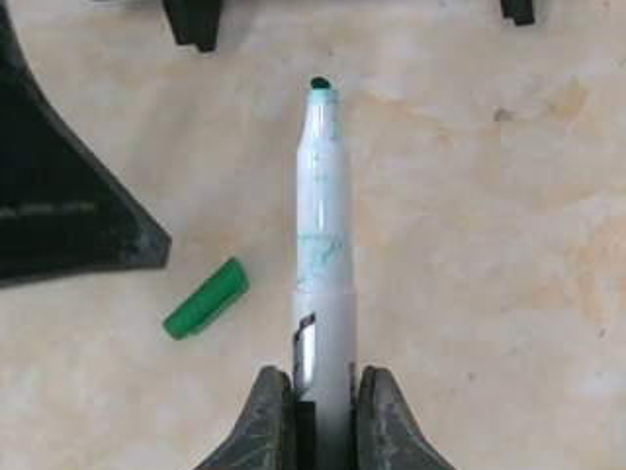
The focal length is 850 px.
Is the spot at pixel (272, 284) or the spot at pixel (388, 420) the nearer one? Answer: The spot at pixel (388, 420)
Distance of the spot at pixel (470, 151) from the lens (mm)? No need to be exact. Answer: 352 mm
Camera-to-spot at pixel (454, 349) range (mm)? No need to be exact. Answer: 325 mm
What is the direct line distance between the spot at pixel (339, 463) and the spot at pixel (364, 447) (mm)? No need to be exact. Answer: 9 mm
